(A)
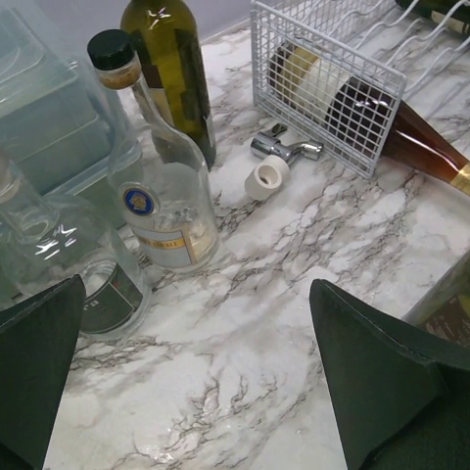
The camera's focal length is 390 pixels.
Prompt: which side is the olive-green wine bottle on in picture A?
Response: Left.

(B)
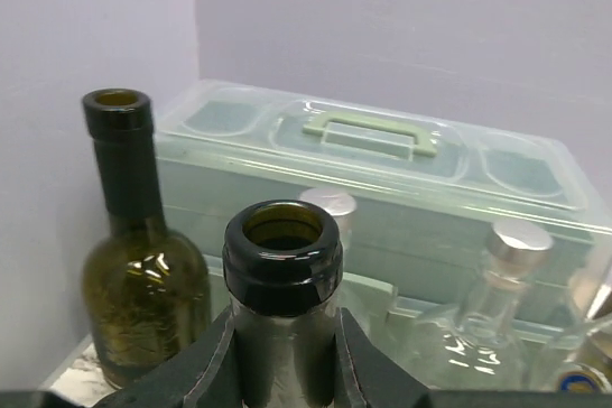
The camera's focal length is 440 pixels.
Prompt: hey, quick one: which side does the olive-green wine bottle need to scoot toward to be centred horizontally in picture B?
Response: Right.

